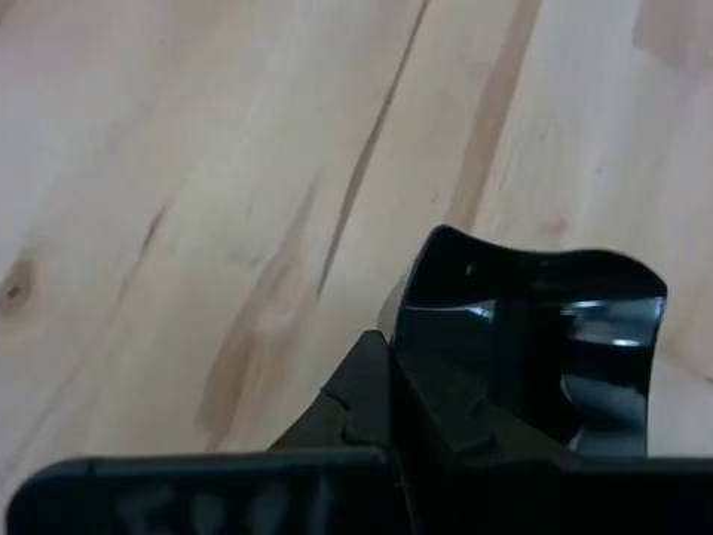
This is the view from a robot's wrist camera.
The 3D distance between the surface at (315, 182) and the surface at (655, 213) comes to 141 mm.
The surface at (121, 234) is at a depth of 145 mm.
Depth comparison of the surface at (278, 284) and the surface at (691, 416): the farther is the surface at (691, 416).
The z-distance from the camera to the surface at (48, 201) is 141 mm.
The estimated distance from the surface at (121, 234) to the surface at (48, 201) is 23 mm.
